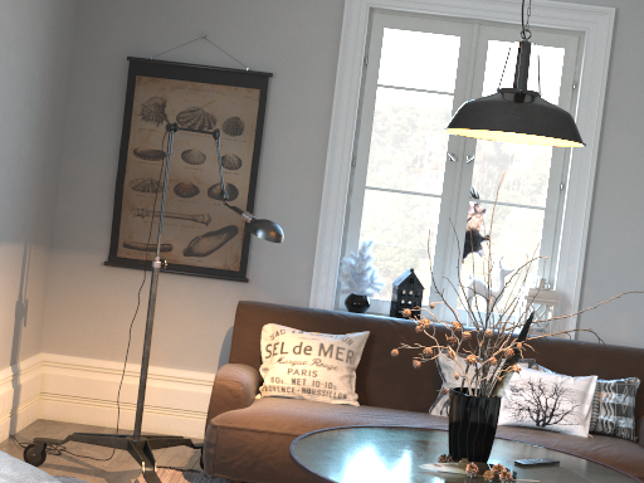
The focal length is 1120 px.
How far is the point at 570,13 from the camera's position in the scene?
5.92 metres

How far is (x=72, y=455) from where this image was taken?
5.40 m

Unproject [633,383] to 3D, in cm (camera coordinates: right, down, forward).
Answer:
(147, 67, 526)

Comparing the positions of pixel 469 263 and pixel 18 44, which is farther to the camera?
pixel 469 263

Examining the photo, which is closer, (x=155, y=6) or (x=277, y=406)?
(x=277, y=406)

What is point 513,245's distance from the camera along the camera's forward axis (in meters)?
6.04

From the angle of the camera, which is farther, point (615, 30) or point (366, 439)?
point (615, 30)

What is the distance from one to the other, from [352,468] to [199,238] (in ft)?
8.33

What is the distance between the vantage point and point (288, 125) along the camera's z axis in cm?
603

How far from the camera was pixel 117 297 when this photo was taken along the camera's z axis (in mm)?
6107

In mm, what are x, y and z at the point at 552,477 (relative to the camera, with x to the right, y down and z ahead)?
(821, 838, 3959)

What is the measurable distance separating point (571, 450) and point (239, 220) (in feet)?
7.24

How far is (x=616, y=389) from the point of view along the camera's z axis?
5.21m

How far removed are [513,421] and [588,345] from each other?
2.08ft

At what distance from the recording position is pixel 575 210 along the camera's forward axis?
595 cm

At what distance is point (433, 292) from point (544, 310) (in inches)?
23.9

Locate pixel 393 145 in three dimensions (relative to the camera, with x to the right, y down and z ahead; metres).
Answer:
(0.39, -0.52, 6.05)

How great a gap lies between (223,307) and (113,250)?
67cm

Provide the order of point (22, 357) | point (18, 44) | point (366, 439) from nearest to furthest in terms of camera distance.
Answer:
1. point (366, 439)
2. point (18, 44)
3. point (22, 357)

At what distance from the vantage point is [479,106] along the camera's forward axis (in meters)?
3.76

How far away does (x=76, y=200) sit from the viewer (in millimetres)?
6097

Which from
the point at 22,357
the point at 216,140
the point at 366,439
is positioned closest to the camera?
the point at 366,439

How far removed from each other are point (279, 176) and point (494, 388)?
2436mm
